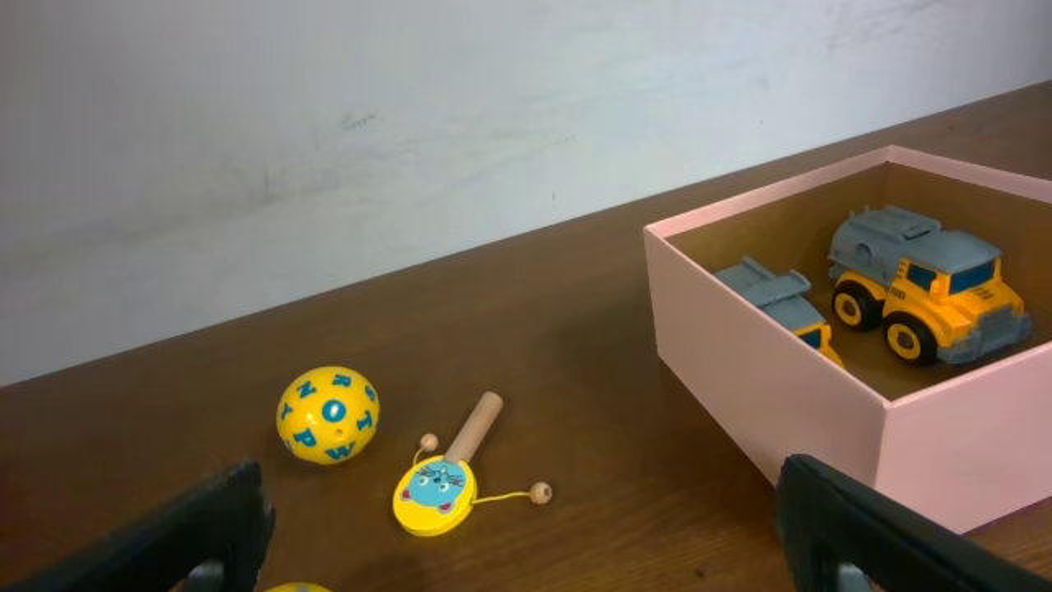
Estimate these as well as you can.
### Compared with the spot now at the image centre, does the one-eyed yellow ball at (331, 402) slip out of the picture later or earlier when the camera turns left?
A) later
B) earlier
A) later

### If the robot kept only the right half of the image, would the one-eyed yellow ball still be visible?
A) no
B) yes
A) no

